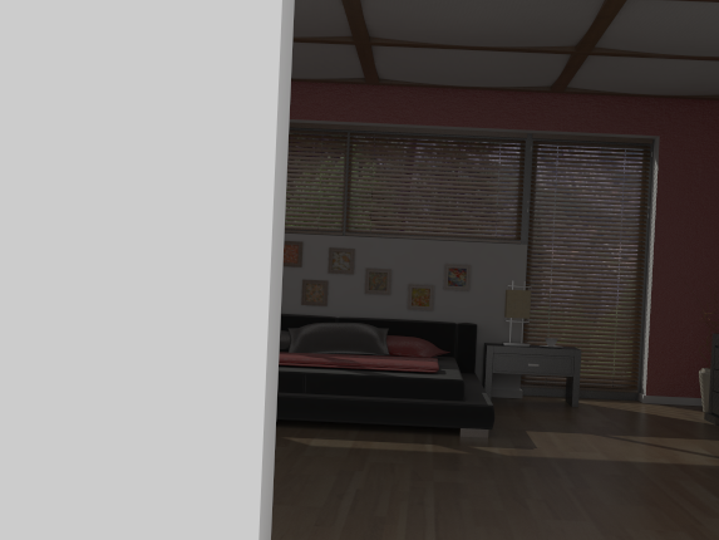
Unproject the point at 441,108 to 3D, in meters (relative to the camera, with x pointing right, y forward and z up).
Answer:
(0.64, 8.78, 1.26)

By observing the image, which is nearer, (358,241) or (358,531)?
(358,531)

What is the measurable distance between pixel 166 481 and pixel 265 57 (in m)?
0.94

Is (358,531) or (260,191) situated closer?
(260,191)

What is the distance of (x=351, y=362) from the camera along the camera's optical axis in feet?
22.2

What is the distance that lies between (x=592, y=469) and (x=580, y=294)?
12.3ft

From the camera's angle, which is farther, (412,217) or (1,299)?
(412,217)

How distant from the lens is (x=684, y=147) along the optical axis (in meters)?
8.66

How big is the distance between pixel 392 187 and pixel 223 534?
6.73 m

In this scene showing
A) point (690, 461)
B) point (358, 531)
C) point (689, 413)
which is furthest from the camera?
point (689, 413)

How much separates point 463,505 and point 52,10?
8.32 feet

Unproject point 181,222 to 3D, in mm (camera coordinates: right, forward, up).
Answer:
(-381, 2415, 100)

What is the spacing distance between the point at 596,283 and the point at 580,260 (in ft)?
0.74

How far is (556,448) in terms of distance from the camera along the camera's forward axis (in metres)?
5.88

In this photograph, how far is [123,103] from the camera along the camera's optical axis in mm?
2427

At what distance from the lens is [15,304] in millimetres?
2436

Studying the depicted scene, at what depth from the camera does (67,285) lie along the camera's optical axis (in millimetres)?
2430

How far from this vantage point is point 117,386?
2418mm

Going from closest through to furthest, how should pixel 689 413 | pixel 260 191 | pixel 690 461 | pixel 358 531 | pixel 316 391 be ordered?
pixel 260 191 → pixel 358 531 → pixel 690 461 → pixel 316 391 → pixel 689 413

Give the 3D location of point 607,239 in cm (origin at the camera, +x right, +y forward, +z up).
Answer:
(199, 885, 25)

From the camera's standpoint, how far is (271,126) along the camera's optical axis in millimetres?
2407

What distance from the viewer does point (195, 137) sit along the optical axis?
242cm

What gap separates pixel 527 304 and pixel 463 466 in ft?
10.9
